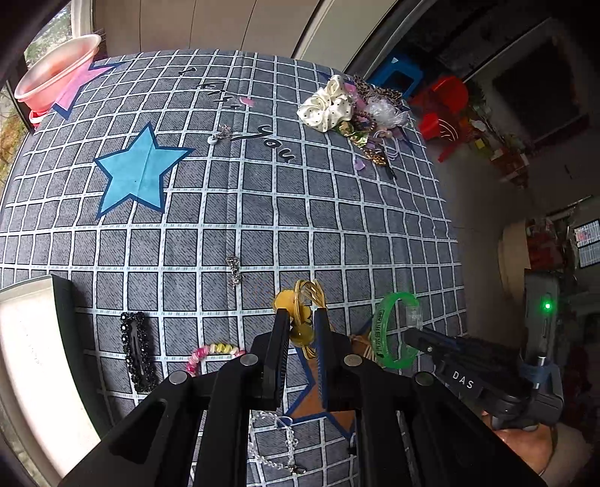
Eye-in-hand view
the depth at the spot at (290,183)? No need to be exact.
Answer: 11 inches
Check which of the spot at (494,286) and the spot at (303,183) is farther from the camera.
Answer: the spot at (494,286)
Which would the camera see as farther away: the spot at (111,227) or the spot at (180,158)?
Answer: the spot at (180,158)
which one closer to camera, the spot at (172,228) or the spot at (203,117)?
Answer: the spot at (172,228)
